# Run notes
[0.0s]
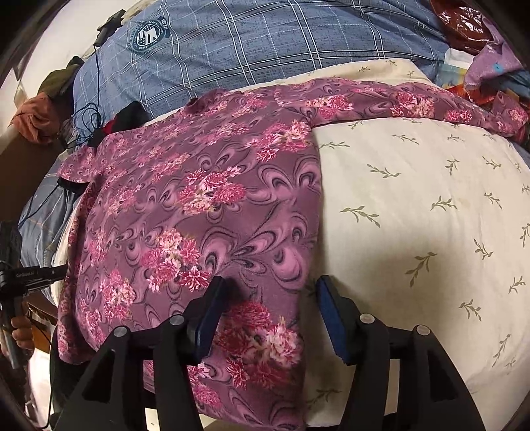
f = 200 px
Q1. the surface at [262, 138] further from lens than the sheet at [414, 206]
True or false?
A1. true

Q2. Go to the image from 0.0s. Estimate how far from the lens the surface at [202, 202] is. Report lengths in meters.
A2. 0.169

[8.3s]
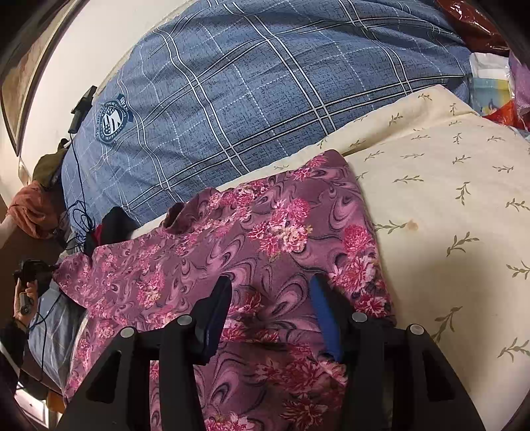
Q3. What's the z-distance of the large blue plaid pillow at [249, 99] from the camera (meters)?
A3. 0.274

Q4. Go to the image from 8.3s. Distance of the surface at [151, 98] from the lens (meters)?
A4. 0.297

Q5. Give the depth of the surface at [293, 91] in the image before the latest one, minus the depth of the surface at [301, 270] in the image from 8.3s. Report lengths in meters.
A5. 0.143

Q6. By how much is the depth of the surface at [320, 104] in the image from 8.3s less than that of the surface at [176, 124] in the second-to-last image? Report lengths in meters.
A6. 0.089

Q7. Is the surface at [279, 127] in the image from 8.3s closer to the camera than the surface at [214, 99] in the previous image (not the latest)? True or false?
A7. true

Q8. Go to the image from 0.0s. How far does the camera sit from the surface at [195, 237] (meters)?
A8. 0.149

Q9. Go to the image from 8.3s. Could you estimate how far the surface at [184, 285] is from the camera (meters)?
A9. 0.179

